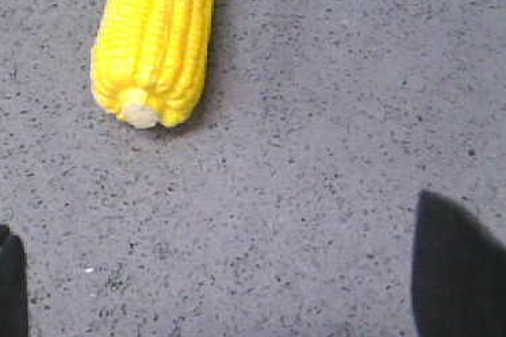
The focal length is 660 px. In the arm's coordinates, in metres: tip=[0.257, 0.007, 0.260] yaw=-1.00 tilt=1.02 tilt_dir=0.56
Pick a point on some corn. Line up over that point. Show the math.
Corn: at (153, 33)
Where the gripper would land: below the picture
Error right in the picture ≈ -0.027 m
Error up in the picture ≈ 0.145 m
Picture right, in the arm's axes = (cos(yaw), sin(yaw)) = (cos(-1.00), sin(-1.00)) = (0.540, -0.841)
Picture up, in the arm's axes = (-sin(yaw), cos(yaw)) = (0.841, 0.540)
Move = error right · picture right + error up · picture up = -0.027 · (0.540, -0.841) + 0.145 · (0.841, 0.540) = (0.107, 0.101) m
Goal = tip + move = (0.257, 0.007) + (0.107, 0.101) = (0.364, 0.108) m
Distance to move = √(0.107² + 0.101²) = 0.147 m
Lined up to begin with (within 0.02 m)? 0.147 ≥ 0.02, so no
